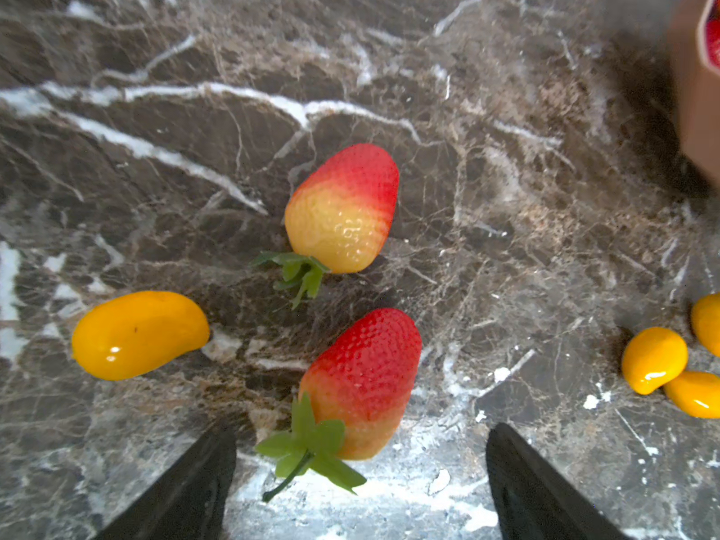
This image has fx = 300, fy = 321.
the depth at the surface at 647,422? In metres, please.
0.186 metres
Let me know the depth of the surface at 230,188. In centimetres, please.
13.0 centimetres
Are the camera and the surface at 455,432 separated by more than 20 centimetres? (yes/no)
no
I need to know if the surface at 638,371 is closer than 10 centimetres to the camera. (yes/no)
no
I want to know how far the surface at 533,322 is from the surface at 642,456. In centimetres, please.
10.9 centimetres
